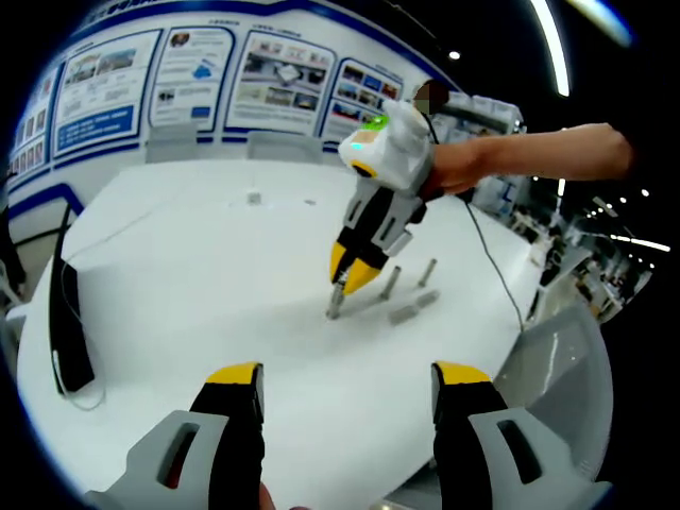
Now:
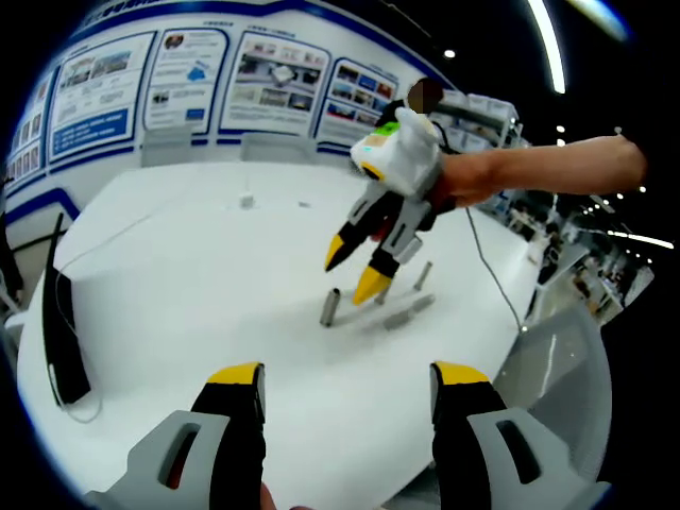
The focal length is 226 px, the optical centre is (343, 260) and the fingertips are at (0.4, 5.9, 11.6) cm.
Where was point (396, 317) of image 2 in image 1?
[401, 312]
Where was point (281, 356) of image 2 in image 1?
[281, 352]
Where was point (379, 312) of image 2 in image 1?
[384, 307]
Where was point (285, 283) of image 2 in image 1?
[289, 278]
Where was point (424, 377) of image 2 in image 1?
[425, 376]
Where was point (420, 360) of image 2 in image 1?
[421, 357]
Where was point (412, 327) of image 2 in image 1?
[417, 322]
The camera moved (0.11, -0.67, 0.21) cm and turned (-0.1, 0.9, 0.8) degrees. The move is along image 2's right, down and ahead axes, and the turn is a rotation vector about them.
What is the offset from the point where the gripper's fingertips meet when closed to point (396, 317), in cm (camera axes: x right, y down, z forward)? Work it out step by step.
Match in image 1: (401, 312)
Lens distortion: small
With the camera's turn undone = (401, 312) rotated by (0.1, -0.9, -0.8) degrees = (398, 311)
Disparity in y = 311 − 317 = -6 px, too small to triangulate
Estimated depth ≈ 31.0 cm
Right of the camera ≈ 7.6 cm
Down from the camera ≈ 8.2 cm
From the fingertips = (right, down, depth) − fingertips = (7.6, 8.2, 31.0) − (0.4, 5.9, 11.6) = (7.2, 2.3, 19.4) cm
Is that point where the fingertips would close? no
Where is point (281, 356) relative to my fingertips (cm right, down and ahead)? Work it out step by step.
Match in image 1: (281, 352)
Lens distortion: small
With the camera's turn undone = (281, 352) rotated by (0.1, -0.9, -0.8) degrees = (279, 353)
Disparity in y = 353 − 356 = -3 px, too small to triangulate
Estimated depth ≈ 22.7 cm
Right of the camera ≈ -6.9 cm
Down from the camera ≈ 10.6 cm
From the fingertips = (right, down, depth) − fingertips = (-6.9, 10.6, 22.7) − (0.4, 5.9, 11.6) = (-7.3, 4.7, 11.1) cm
Is that point where the fingertips would close? no
